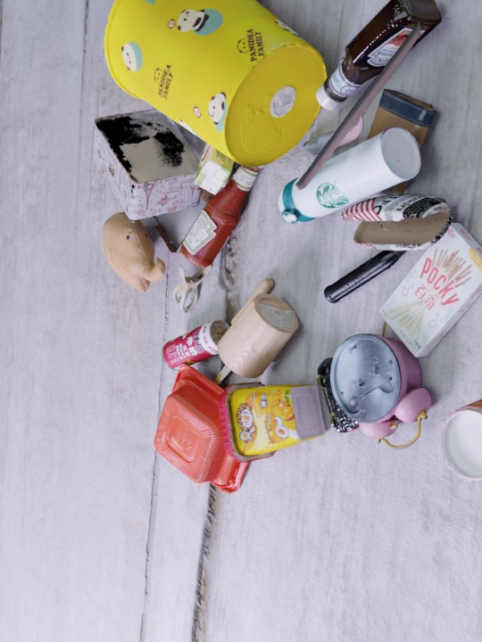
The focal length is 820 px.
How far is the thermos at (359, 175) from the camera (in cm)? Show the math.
Edge pixels: (279, 209), (419, 146)
Physical span across the line of sight ≈ 20.0 cm
Span in the image = √((419 − 279)² + (209 − 146)²) = 154 px
Distance from the camera = focal length × physical span / span in the image = 820 × 20.0 / 154 = 106.5 cm
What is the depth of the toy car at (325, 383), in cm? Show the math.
Edge pixels: (320, 363), (348, 432)
Physical span across the line of sight ≈ 10.4 cm
Span in the image = √((348 − 320)² + (432 − 363)²) = 74 px
Distance from the camera = focal length × physical span / span in the image = 820 × 10.4 / 74 = 115.2 cm
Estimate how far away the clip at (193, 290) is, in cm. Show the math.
Edge pixels: (204, 267), (184, 312)
Physical span across the line of sight ≈ 8.3 cm
Span in the image = √((204 − 184)² + (312 − 267)²) = 49 px
Distance from the camera = focal length × physical span / span in the image = 820 × 8.3 / 49 = 138.9 cm
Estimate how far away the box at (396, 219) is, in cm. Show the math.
Edge pixels: (343, 218), (452, 218)
Physical span across the line of sight ≈ 13.7 cm
Span in the image = 452 − 343 = 109 px
Distance from the camera = focal length × physical span / span in the image = 820 × 13.7 / 109 = 103.1 cm
